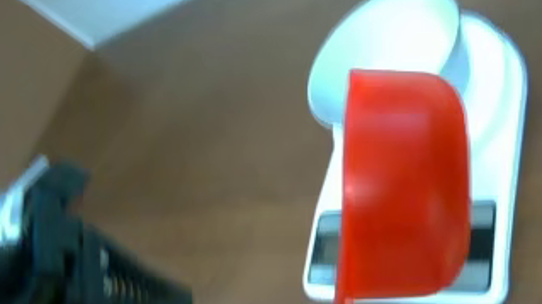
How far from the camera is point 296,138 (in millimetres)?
531

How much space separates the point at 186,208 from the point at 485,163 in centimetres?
34.7

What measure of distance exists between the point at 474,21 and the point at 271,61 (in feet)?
0.977

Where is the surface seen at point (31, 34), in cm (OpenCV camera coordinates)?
(-43.9, -21.9, 109.3)

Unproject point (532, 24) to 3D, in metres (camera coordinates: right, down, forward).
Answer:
(0.202, -0.099, 0.402)

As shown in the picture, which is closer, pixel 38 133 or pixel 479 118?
pixel 479 118

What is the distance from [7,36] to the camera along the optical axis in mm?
1063

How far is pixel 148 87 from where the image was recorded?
844 millimetres

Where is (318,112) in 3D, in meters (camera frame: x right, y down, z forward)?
(0.034, -0.027, 0.382)

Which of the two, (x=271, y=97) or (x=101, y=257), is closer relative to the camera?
(x=101, y=257)

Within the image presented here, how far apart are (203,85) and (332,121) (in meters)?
0.381

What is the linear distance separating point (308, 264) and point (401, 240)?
12.77 inches

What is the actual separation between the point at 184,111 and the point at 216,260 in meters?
0.265

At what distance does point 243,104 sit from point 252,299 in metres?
0.247

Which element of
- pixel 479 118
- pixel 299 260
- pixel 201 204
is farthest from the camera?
pixel 201 204

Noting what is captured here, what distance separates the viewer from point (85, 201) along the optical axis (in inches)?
30.49

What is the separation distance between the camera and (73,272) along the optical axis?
295 millimetres

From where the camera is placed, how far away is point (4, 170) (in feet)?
3.331

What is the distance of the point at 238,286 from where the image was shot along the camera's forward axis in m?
0.476

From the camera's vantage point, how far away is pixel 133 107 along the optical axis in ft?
2.753

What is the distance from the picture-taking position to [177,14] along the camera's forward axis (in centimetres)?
93.0

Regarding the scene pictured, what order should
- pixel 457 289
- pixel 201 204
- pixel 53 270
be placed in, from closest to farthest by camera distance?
pixel 53 270 → pixel 457 289 → pixel 201 204

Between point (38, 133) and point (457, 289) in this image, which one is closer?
point (457, 289)
